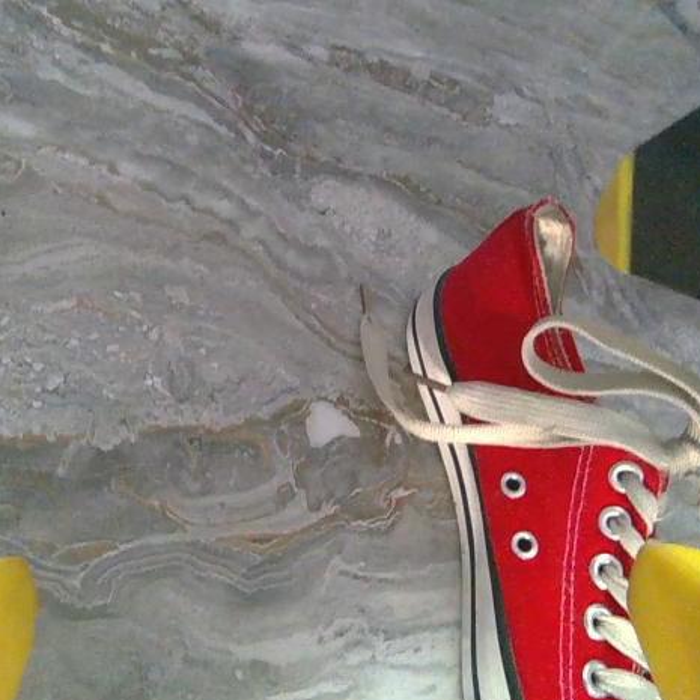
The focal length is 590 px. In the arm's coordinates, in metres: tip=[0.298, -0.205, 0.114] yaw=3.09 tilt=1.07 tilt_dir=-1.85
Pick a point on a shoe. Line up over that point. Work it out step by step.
Shoe: pixel (557, 477)
Spot straight below the gripper: (195, 655)
Gap right in the image ~ 0.098 m
Gap up in the image ~ 0.050 m
Image right, in the arm's axes = (cos(yaw), sin(yaw)) = (cos(3.09), sin(3.09)) = (-0.999, 0.052)
Image up, in the arm's axes = (-sin(yaw), cos(yaw)) = (-0.052, -0.999)
Move = gap right * image right + gap up * image up = 0.098 * (-0.999, 0.052) + 0.050 * (-0.052, -0.999) = (-0.101, -0.045) m
Goal = tip + move = (0.298, -0.205) + (-0.101, -0.045) = (0.197, -0.250) m
Length of the move = sqrt((-0.101)**2 + (-0.045)**2) = 0.111 m
Lined up already (within 0.02 m)? 0.111 >= 0.02, so no
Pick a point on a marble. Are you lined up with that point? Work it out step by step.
Marble: pixel (188, 176)
Spot straight below the gripper: (195, 655)
Gap right in the image ~ -0.027 m
Gap up in the image ~ 0.186 m
Image right, in the arm's axes = (cos(yaw), sin(yaw)) = (cos(3.09), sin(3.09)) = (-0.999, 0.052)
Image up, in the arm's axes = (-sin(yaw), cos(yaw)) = (-0.052, -0.999)
Move = gap right * image right + gap up * image up = -0.027 * (-0.999, 0.052) + 0.186 * (-0.052, -0.999) = (0.017, -0.187) m
Goal = tip + move = (0.298, -0.205) + (0.017, -0.187) = (0.315, -0.392) m
Length of the move = sqrt(0.017**2 + (-0.187)**2) = 0.188 m
Lined up (within 0.02 m)? 0.188 >= 0.02, so no
